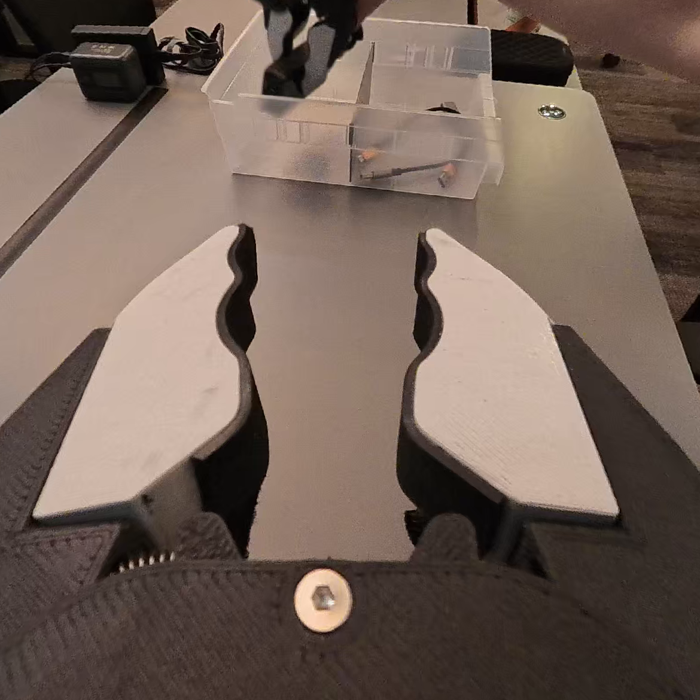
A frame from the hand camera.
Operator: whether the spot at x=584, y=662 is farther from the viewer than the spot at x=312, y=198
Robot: no
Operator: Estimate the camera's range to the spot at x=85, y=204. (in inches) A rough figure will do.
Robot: The z-distance from the camera to the spot at x=85, y=204 is 18 inches.
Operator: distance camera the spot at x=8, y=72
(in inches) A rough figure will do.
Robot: In camera coordinates, the spot at x=8, y=72 has a depth of 78 inches.
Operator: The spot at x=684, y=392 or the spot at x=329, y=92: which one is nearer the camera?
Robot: Of the two, the spot at x=684, y=392 and the spot at x=329, y=92, the one nearest the camera is the spot at x=684, y=392.
